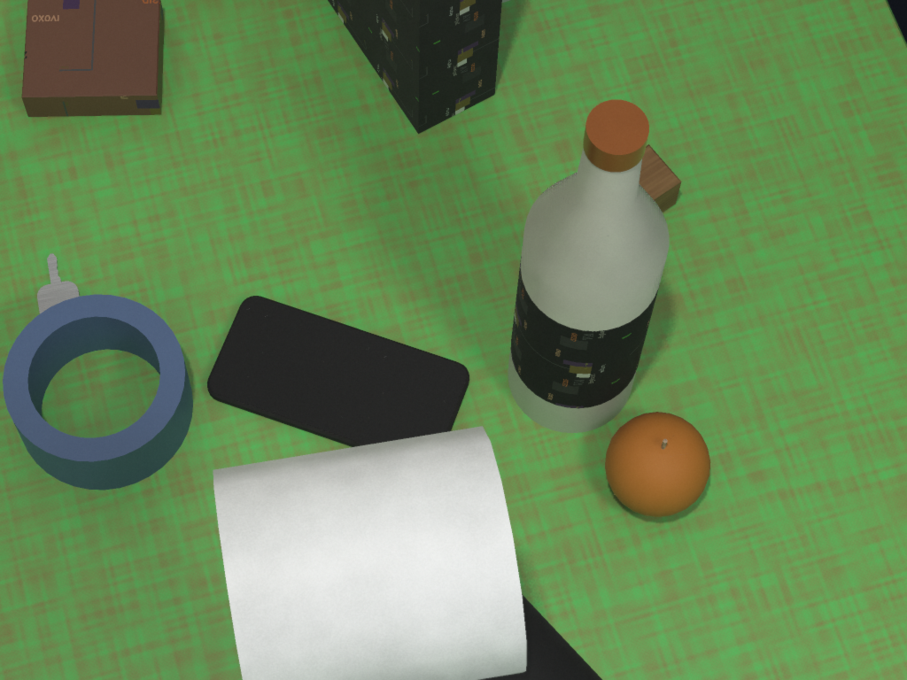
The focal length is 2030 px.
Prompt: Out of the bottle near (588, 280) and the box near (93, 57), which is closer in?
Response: the bottle

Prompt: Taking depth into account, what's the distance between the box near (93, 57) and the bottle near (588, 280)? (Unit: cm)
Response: 41.4 cm

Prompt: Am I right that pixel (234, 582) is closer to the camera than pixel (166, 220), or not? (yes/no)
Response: yes

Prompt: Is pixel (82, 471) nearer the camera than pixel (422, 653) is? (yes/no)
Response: no

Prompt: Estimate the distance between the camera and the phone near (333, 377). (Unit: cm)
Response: 121.8 cm

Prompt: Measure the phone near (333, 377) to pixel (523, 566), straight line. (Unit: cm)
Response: 16.1 cm

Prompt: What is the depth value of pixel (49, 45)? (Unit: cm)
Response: 128.7 cm

